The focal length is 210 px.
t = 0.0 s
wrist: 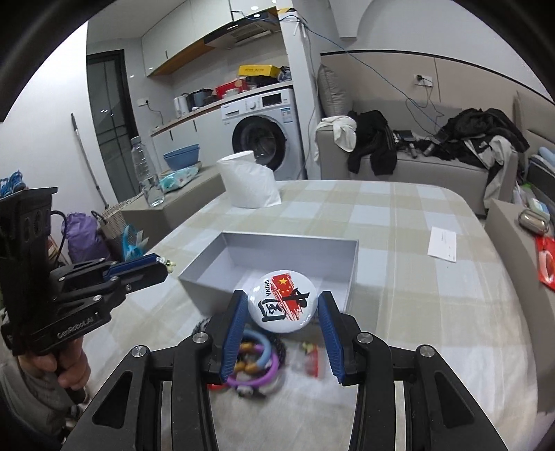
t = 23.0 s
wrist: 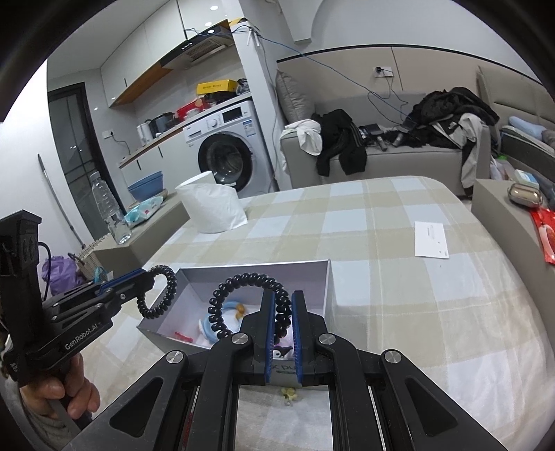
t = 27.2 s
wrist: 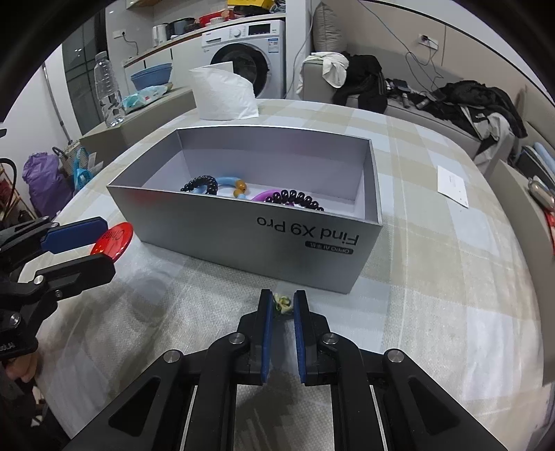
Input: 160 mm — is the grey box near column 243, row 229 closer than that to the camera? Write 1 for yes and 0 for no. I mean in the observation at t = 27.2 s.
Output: 1
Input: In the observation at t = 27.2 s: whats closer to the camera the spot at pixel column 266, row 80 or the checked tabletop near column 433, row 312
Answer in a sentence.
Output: The closer one is the checked tabletop near column 433, row 312.
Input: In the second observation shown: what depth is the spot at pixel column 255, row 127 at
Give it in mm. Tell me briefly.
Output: 1285 mm or so.
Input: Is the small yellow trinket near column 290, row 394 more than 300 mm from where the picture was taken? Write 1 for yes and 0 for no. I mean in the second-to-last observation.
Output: 0
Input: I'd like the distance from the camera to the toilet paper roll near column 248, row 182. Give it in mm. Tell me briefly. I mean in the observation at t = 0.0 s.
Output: Maybe 486 mm.
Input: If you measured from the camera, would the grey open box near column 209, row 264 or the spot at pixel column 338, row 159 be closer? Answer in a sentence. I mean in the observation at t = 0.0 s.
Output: Pretty sure it's the grey open box near column 209, row 264.
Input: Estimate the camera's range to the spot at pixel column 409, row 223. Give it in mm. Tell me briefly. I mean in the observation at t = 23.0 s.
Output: Roughly 300 mm.
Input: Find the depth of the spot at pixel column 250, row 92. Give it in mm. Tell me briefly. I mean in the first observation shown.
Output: Close to 1300 mm.
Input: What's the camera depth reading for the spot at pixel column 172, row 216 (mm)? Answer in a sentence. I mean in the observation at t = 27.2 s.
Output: It's about 119 mm away.
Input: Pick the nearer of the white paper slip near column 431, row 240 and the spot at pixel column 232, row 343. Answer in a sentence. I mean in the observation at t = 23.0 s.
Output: It's the spot at pixel column 232, row 343.
